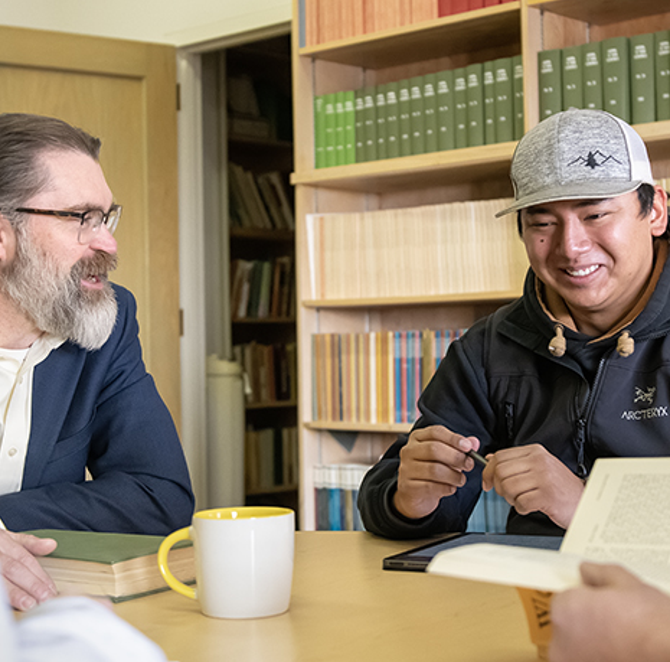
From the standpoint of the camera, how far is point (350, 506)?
3214mm

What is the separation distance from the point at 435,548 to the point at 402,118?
206 centimetres

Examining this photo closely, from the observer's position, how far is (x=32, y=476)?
1636 mm

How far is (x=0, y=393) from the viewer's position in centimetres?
167

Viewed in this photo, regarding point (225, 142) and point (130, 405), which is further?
point (225, 142)

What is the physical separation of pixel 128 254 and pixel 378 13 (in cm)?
134

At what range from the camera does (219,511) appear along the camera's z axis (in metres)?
1.06

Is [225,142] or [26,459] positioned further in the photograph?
[225,142]

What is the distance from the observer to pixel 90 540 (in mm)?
1184

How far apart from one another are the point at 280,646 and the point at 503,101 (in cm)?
226

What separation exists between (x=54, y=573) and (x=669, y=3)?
7.73 ft

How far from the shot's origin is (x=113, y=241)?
1.85 meters

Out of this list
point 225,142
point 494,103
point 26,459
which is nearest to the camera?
point 26,459

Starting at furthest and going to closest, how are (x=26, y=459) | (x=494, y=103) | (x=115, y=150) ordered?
(x=115, y=150), (x=494, y=103), (x=26, y=459)

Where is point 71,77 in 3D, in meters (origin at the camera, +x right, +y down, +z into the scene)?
(-0.96, -0.92, 3.78)

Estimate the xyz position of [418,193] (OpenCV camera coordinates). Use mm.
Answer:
(271, -445, 3433)

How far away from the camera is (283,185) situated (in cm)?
530

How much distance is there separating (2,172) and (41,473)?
0.50 m

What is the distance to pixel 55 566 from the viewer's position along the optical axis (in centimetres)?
108

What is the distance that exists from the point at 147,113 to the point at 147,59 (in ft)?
0.66

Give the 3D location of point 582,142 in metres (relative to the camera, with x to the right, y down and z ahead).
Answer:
(0.39, -0.30, 1.66)

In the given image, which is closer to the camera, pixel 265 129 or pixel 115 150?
pixel 115 150

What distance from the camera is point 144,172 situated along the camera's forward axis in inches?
154
